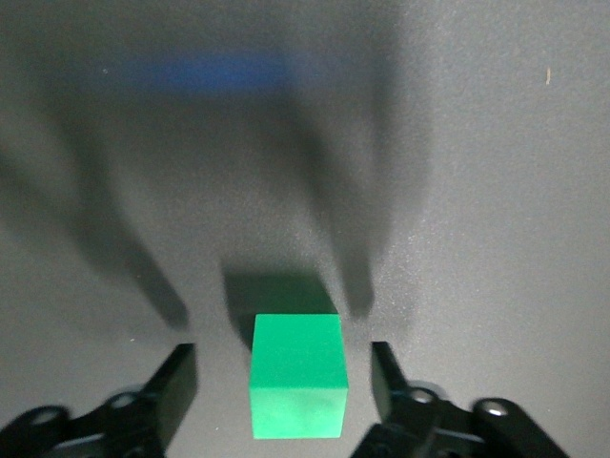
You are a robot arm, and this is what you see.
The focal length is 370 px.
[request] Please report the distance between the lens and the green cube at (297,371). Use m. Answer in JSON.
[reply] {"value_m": 0.134}
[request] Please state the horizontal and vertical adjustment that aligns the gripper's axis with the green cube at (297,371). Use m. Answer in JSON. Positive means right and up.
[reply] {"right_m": 0.007, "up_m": 0.015}
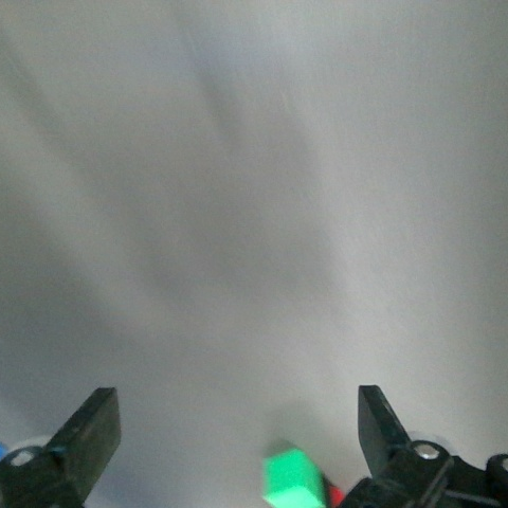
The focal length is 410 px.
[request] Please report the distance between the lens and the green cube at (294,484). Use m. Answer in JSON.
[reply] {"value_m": 0.334}
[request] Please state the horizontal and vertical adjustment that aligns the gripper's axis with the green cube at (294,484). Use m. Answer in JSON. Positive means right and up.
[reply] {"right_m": 0.034, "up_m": -0.137}
